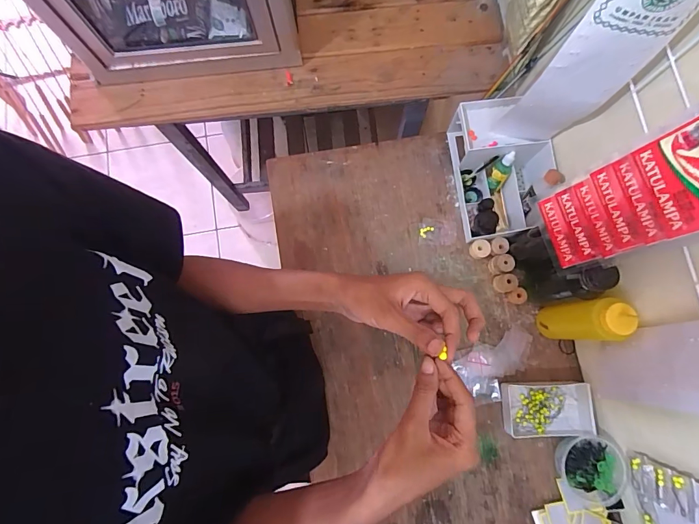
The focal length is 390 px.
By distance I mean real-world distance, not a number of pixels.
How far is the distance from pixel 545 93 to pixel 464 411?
0.415 meters

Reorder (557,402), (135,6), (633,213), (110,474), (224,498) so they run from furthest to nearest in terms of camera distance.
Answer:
(557,402) → (135,6) → (633,213) → (224,498) → (110,474)

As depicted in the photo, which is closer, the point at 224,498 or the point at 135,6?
the point at 224,498

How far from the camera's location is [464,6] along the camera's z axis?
2.333ft

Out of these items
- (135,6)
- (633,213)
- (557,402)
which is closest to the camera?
(633,213)

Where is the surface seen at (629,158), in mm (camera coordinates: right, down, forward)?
(305, -112, 416)

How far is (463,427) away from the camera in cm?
33.2

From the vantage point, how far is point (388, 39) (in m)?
0.700

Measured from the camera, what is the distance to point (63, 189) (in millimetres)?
301

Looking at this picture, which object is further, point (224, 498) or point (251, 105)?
point (251, 105)

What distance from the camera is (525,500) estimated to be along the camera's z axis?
2.111 feet

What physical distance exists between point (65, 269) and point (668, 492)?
712 millimetres

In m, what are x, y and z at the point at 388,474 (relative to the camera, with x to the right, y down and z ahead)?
(0.033, 0.176, 0.320)

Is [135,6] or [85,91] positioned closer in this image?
[135,6]

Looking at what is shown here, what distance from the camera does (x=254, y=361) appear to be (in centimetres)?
45.1

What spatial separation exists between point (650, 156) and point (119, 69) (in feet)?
2.553

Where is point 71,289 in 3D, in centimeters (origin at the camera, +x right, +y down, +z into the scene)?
(-20.1, 2.0, 28.2)

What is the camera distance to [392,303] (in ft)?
1.206

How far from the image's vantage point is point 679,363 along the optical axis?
43.6cm

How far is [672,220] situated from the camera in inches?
15.14

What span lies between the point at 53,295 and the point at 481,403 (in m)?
0.627

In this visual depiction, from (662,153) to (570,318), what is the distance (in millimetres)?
306

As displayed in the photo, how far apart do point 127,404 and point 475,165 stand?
0.639m
